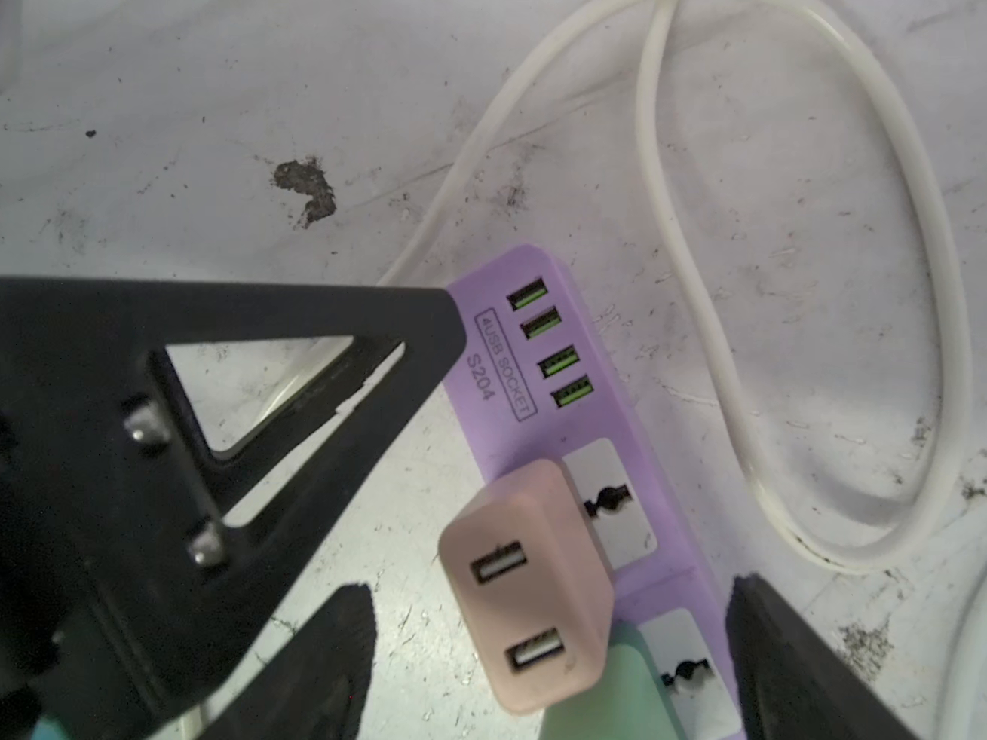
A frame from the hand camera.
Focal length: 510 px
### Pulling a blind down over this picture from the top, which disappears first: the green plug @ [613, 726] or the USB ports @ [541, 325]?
The USB ports.

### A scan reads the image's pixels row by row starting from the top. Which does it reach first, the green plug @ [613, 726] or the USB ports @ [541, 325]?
The USB ports.

